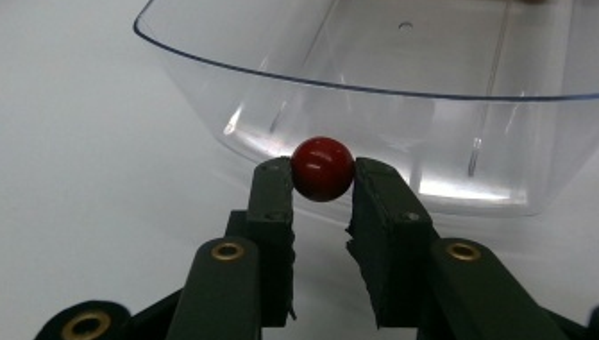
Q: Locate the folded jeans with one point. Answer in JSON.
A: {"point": null}
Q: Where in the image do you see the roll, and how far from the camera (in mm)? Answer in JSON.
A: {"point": null, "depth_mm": null}
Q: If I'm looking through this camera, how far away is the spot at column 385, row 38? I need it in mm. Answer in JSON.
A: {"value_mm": 191}
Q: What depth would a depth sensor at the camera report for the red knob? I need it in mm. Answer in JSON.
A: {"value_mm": 99}
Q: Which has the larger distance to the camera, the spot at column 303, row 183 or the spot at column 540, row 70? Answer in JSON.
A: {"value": "spot at column 540, row 70"}
